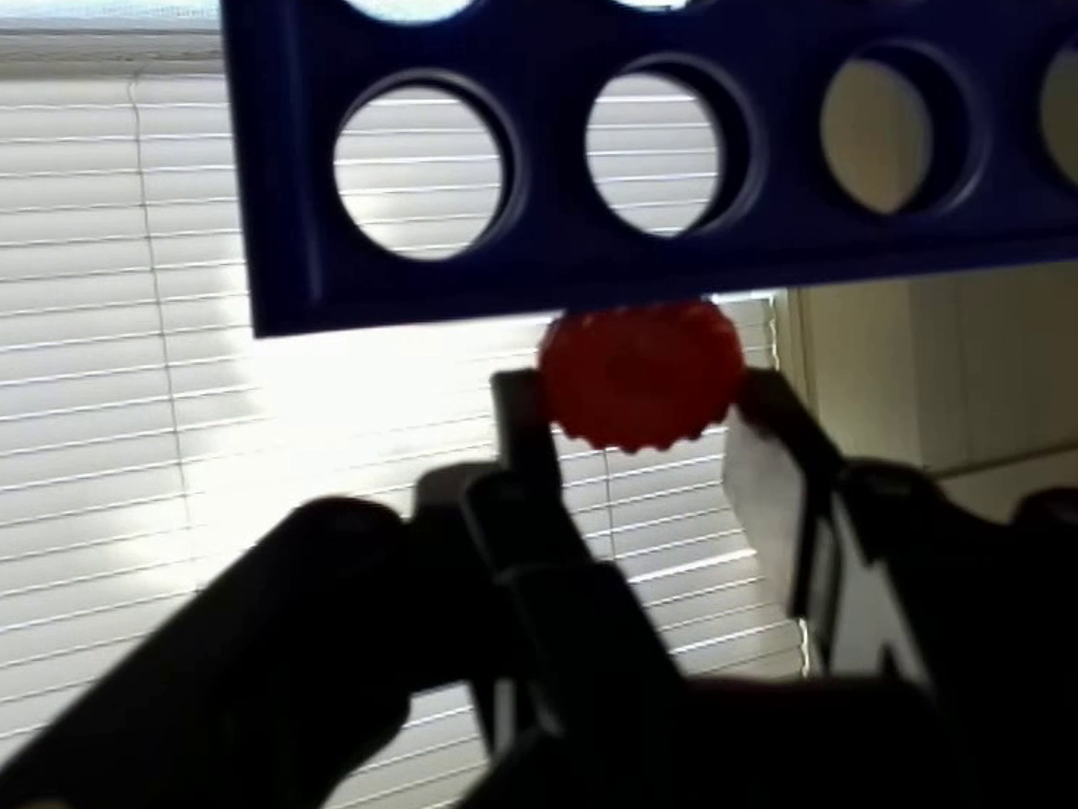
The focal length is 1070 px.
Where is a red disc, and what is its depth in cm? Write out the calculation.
Pixel: (642, 375)
Edges: (541, 390), (745, 366)
Span in the image = sqrt((745 - 541)^2 + (390 - 366)^2) = 205 px
True span ≈ 3.1 cm
Distance = focal length * true span / span in the image = 1070 * 3.1 / 205 = 16.2 cm
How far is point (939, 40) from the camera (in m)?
0.162
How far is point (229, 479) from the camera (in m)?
0.723
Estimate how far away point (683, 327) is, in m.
0.159
